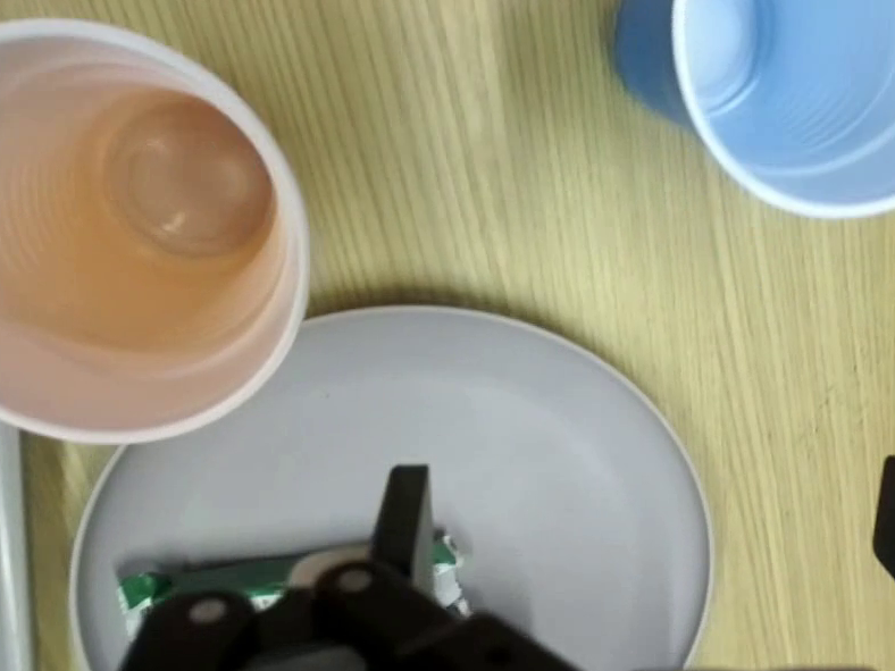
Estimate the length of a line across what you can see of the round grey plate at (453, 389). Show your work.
Actual size ≈ 24.3 cm
Edges: (89, 500), (700, 491)
Size in the image = √((700 - 89)² + (500 - 491)²) = 611 px
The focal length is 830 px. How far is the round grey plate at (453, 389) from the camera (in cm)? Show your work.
Depth = focal length × actual size / size in the image = 830 × 24.3 / 611 = 33.0 cm
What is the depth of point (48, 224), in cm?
24.0
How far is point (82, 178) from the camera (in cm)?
26.4
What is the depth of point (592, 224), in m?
0.32
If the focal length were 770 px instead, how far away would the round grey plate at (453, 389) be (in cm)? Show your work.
Depth = focal length × actual size / size in the image = 770 × 24.3 / 611 = 30.6 cm
